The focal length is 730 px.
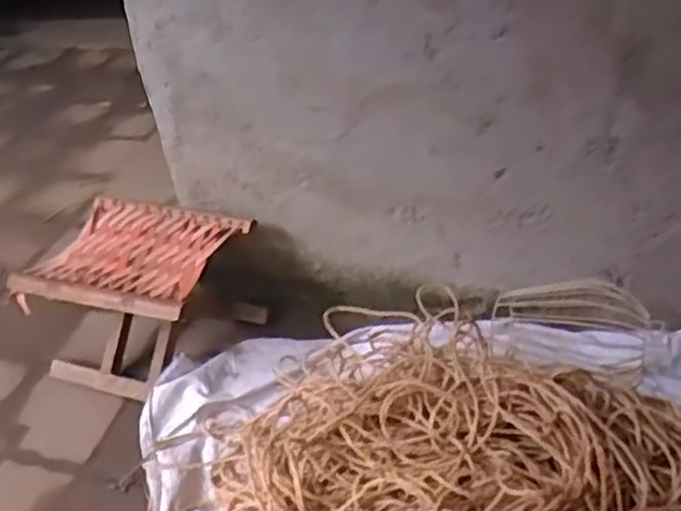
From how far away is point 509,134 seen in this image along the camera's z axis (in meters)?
1.112

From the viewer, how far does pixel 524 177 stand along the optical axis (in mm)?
1152

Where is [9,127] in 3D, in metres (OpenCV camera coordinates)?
(-1.035, -0.399, 2.293)

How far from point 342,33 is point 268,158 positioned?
0.907ft

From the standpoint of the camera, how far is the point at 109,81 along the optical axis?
8.145 ft

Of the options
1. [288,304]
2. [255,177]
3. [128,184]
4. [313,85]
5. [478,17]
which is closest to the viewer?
[478,17]

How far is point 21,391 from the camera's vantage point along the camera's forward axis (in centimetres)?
132.7

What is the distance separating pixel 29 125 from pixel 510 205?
1695 mm

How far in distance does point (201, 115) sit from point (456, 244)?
1.581 feet

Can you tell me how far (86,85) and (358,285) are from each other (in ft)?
5.088

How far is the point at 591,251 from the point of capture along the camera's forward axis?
1216 millimetres

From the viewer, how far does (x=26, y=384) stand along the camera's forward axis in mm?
1342

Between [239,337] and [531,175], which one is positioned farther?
[239,337]

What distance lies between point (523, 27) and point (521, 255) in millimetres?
401

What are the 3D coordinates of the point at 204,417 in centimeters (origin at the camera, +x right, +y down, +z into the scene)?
(-22.6, 26.8, 121.7)

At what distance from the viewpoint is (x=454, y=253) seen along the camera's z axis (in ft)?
4.202

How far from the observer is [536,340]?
133.2 centimetres

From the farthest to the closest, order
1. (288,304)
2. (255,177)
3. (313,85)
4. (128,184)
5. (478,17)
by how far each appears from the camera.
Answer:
(128,184) > (288,304) > (255,177) > (313,85) > (478,17)

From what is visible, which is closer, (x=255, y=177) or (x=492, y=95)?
(x=492, y=95)

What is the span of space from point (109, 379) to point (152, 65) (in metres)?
0.542

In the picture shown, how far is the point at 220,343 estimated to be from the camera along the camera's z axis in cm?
139.2

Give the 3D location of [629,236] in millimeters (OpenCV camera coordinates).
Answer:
(466, -30, 1183)
